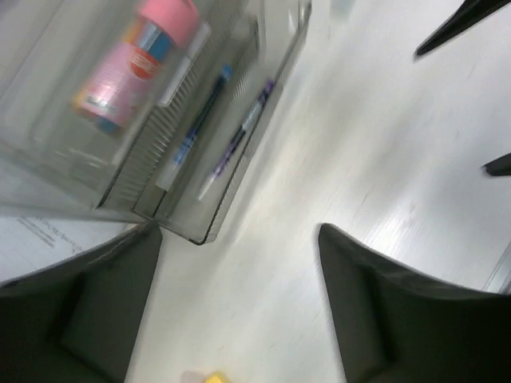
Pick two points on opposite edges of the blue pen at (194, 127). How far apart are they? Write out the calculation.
Real size ≈ 15.3 cm
Edges: (161, 187), (228, 66)
Size in the image = √((228 − 161)² + (187 − 66)²) = 138 px
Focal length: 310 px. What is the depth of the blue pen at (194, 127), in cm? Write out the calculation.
Distance = focal length × real size / size in the image = 310 × 15.3 / 138 = 34.4 cm
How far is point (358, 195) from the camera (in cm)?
36.0
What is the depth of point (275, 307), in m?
0.351
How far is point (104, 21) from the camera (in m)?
0.334
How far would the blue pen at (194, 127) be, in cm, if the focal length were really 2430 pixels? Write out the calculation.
Distance = focal length × real size / size in the image = 2430 × 15.3 / 138 = 269.4 cm
